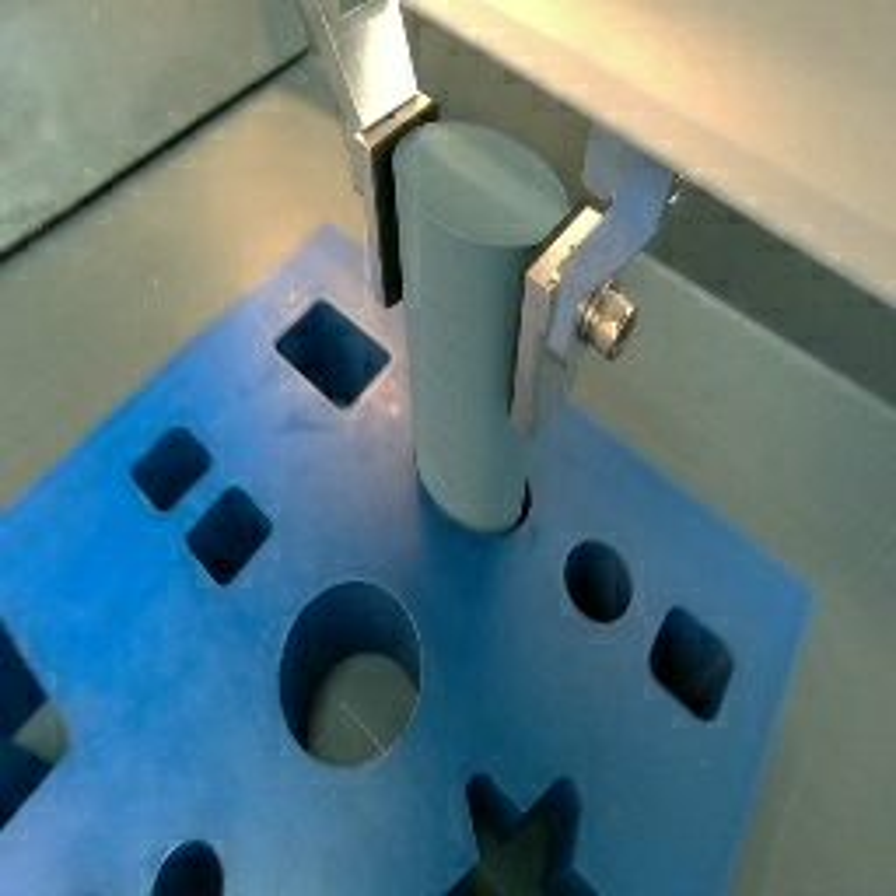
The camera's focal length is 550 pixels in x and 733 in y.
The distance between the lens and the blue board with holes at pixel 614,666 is 0.169 m.
